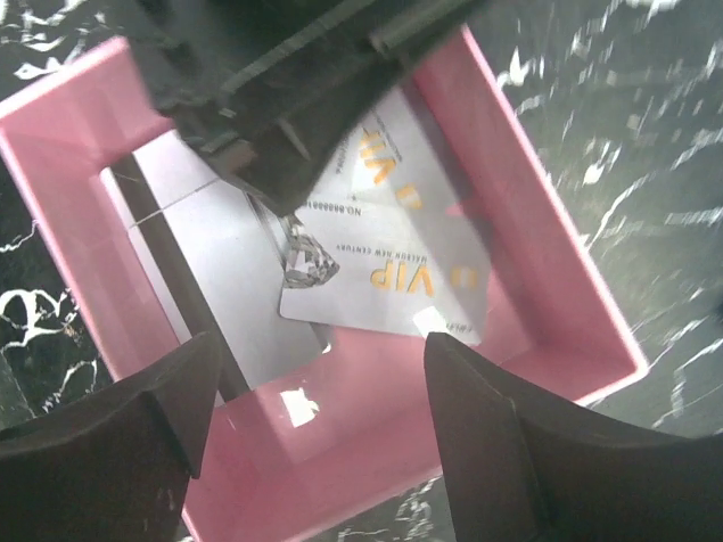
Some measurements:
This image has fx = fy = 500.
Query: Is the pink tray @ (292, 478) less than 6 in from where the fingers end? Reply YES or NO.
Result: YES
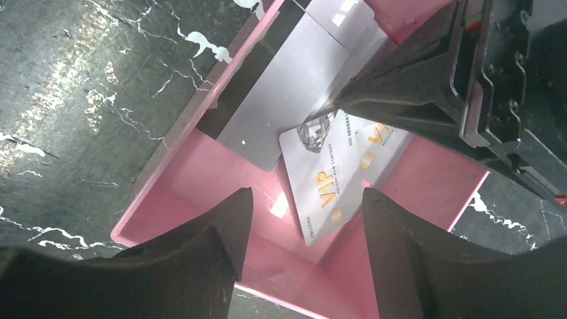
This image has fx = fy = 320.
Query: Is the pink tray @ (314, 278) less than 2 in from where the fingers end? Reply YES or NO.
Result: NO
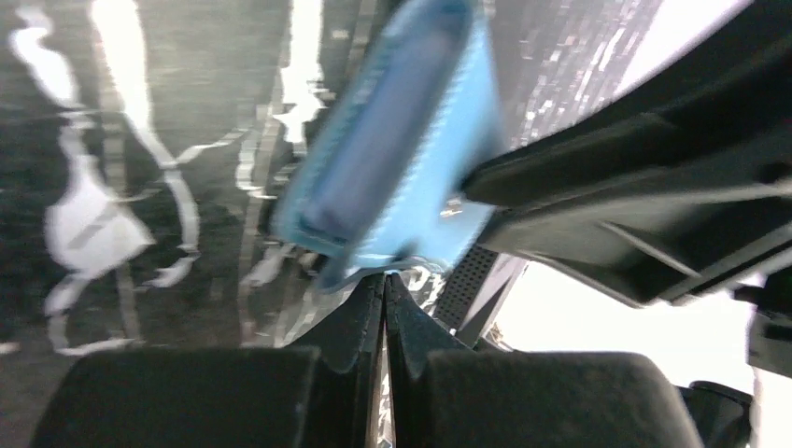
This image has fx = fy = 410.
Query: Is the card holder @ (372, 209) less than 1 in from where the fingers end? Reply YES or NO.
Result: NO
